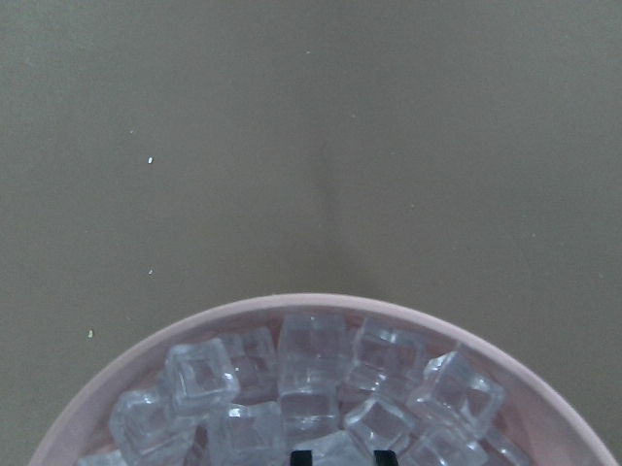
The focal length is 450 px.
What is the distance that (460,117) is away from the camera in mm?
231

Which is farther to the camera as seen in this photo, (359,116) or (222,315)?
(359,116)

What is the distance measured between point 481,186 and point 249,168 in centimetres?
12.0

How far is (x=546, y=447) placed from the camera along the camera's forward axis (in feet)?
0.53

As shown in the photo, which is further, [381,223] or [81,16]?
[81,16]

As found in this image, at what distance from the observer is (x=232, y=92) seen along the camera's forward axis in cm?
24.4

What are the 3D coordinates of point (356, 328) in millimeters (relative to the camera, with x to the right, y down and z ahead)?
(16, 33, 162)

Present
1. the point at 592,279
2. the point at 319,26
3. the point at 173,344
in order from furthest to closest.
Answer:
the point at 319,26 → the point at 592,279 → the point at 173,344

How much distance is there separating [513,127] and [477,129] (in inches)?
0.69

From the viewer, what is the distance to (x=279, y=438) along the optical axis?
0.17 meters

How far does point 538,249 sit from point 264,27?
18.3 centimetres

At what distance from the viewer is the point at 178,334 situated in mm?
151

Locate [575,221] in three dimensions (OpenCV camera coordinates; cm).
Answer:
(13.0, -0.7, 22.2)

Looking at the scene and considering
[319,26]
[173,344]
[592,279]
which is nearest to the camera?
[173,344]

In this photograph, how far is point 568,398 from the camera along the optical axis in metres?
0.22

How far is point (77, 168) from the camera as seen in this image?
250 mm

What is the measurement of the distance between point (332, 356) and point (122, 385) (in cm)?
7.3

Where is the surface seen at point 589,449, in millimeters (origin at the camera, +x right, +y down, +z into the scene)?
(117, 91, 190)

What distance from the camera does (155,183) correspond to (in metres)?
0.24

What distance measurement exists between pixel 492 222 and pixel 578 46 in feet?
0.33

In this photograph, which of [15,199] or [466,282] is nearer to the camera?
[466,282]

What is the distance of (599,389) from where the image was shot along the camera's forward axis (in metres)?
0.22

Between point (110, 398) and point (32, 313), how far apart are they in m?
0.12
